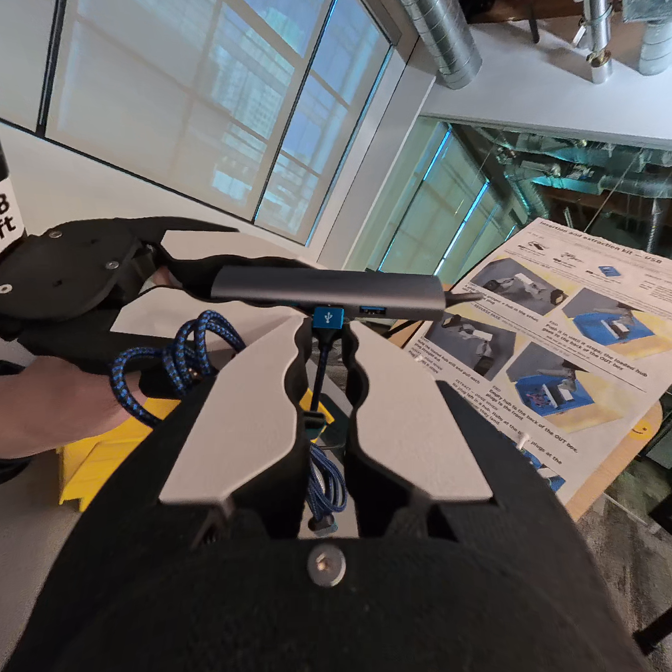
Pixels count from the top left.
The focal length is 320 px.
Relative to the camera, the printed instruction sheet at (562, 355) sits at a depth of 43.0 cm.
Relative to the camera, the blue plug at (328, 317) sits at a depth of 14.1 cm.
Relative to the camera, pixel (528, 8) sits at a depth of 234.5 cm.
